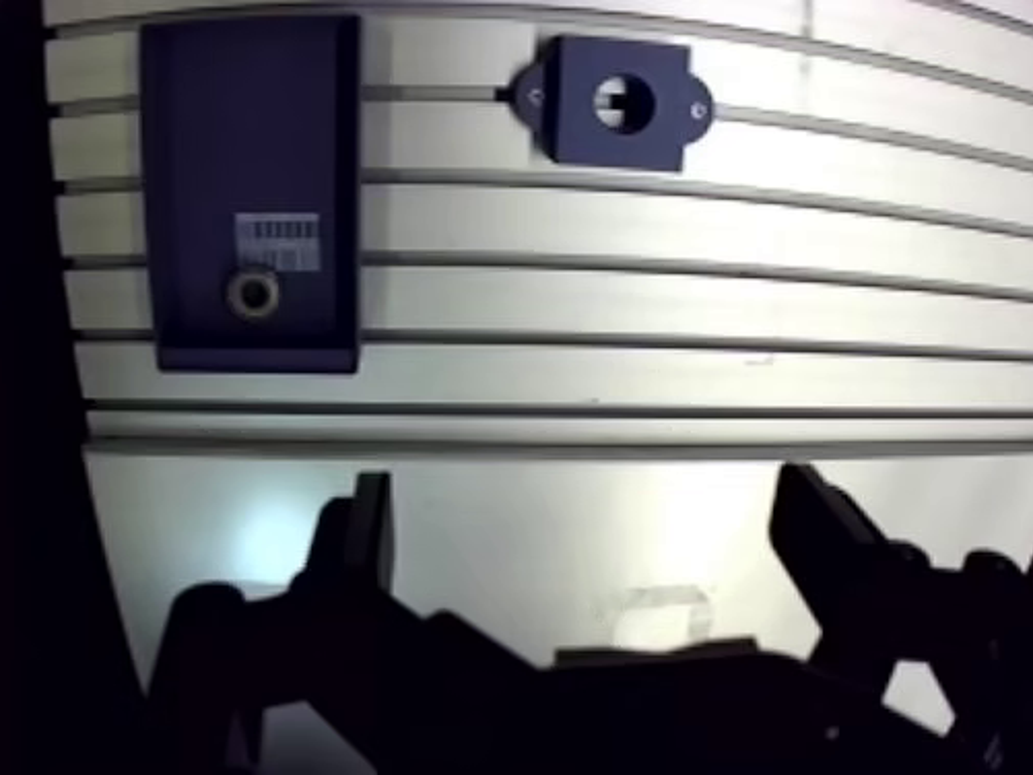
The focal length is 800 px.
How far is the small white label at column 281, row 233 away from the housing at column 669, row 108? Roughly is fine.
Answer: 0.24 m.
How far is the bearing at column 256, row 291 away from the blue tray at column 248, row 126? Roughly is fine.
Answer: 0.10 m.
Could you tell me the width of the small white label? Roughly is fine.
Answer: 0.03 m.
